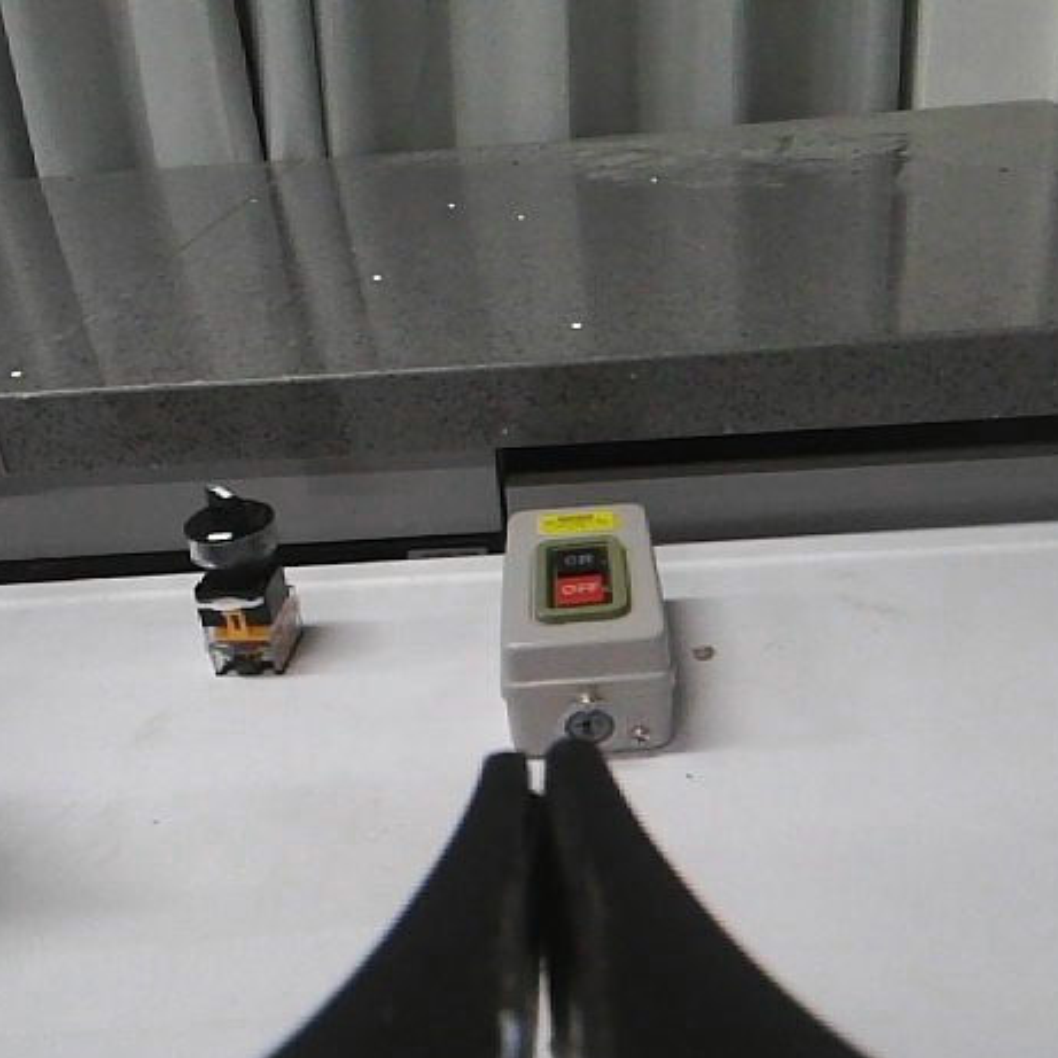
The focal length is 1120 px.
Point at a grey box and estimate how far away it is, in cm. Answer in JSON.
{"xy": [590, 625], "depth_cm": 37.1}
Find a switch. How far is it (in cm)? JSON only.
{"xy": [242, 586], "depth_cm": 42.7}
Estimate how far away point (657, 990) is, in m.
0.072
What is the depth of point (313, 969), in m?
0.316
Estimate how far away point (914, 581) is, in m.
0.464
